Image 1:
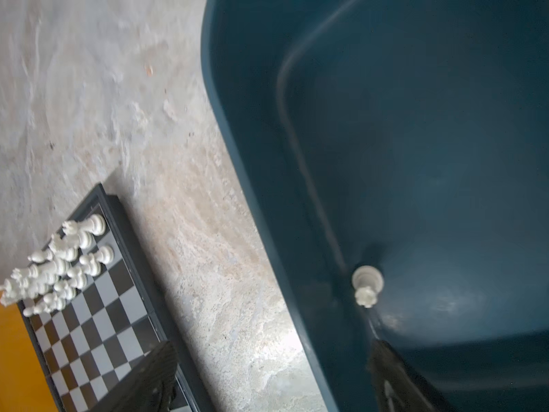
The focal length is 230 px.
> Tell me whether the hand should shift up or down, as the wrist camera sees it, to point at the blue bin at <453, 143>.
Up
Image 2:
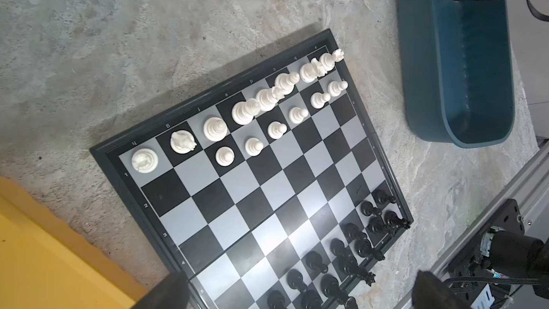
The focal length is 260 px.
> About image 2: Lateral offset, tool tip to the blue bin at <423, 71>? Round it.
Right: 16 cm
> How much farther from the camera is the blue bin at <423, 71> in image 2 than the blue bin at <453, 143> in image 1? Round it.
21 cm
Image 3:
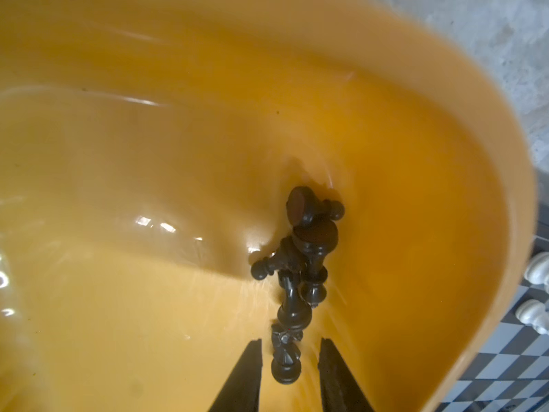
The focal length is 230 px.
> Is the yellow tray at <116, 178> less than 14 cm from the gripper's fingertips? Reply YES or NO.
YES
